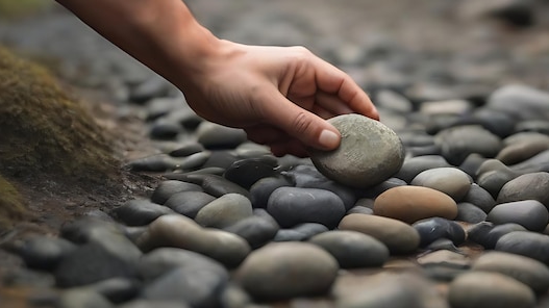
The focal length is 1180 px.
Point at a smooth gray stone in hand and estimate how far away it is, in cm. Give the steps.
Pixel: (360, 152)
Edges: (313, 160), (402, 146)
Size in pixels = √((402 - 313)² + (160 - 146)²) = 90 px
Real size ≈ 7.3 cm
Depth = focal length · real size / size in pixels = 1180 · 7.3 / 90 = 95.7 cm
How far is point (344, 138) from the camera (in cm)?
95.0
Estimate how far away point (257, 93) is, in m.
0.926
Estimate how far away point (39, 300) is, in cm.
75.4
